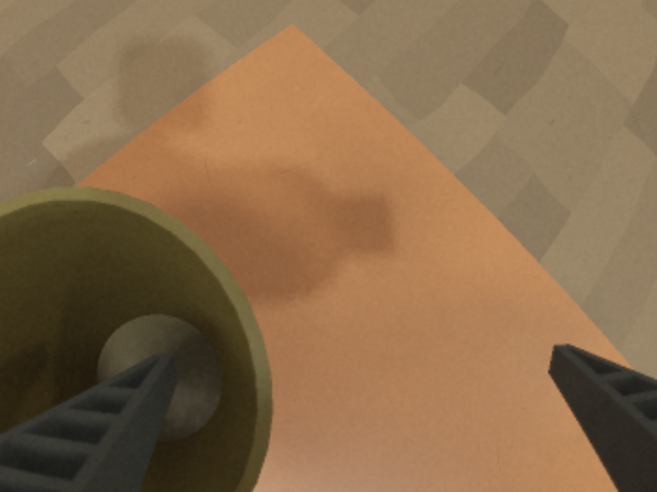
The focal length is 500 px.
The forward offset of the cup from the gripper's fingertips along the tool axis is 5.7 cm.
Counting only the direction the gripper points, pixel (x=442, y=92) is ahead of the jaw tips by 17.3 cm.
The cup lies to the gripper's left.
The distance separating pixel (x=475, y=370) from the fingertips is 13.3 cm.
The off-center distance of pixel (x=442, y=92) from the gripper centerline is 5.5 cm to the right.
